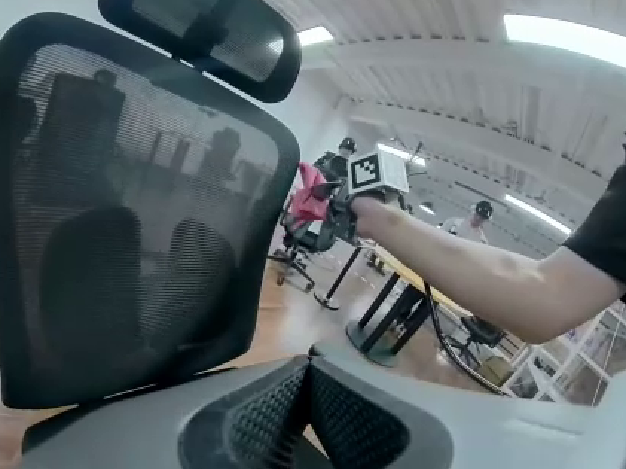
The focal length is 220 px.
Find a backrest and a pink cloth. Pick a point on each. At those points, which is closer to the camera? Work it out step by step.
Backrest: pixel (134, 185), depth ≈ 24.1 cm
Pink cloth: pixel (307, 209), depth ≈ 46.6 cm
Depths: 24.1 < 46.6
Closer: backrest
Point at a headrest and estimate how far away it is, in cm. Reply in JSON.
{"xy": [247, 52], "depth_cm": 29.7}
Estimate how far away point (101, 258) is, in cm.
22.2
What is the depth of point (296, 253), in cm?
226.0
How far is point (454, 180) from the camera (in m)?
4.188
